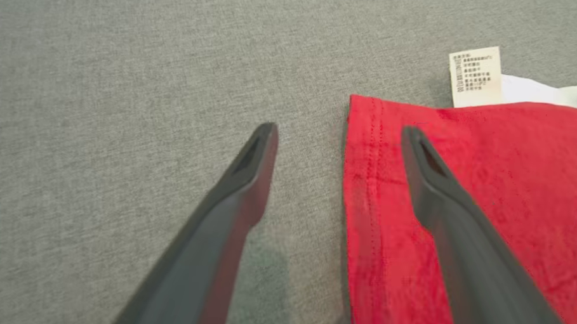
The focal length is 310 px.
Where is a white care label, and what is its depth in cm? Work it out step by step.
Pixel: (475, 67)
Opposite edges: (473, 49), (478, 105)
Size in pixels = √((478 − 473)² + (105 − 49)²) = 56 px
Physical size ≈ 2.9 cm
Depth = focal length × physical size ÷ size in pixels = 310 × 2.9 ÷ 56 = 16.1 cm
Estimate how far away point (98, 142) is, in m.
0.133
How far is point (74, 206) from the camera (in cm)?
12.1
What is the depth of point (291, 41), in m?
0.181
